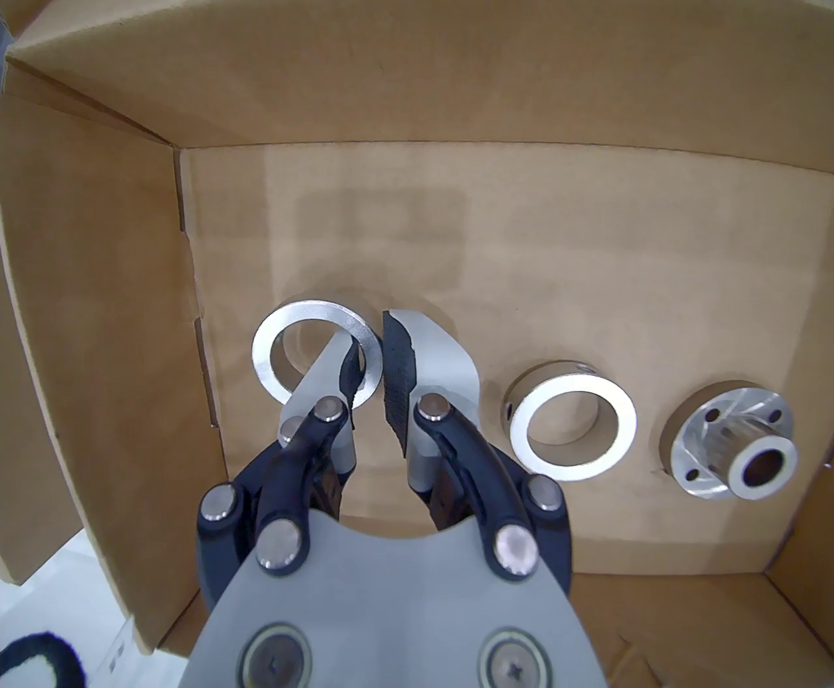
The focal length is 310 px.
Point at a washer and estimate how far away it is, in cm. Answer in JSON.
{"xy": [580, 459], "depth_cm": 12.9}
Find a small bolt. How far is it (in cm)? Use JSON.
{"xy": [432, 407], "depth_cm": 8.5}
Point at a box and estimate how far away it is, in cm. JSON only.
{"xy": [609, 185], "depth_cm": 11.2}
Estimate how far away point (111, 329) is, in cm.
10.7
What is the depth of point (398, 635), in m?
0.047
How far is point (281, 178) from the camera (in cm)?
12.7
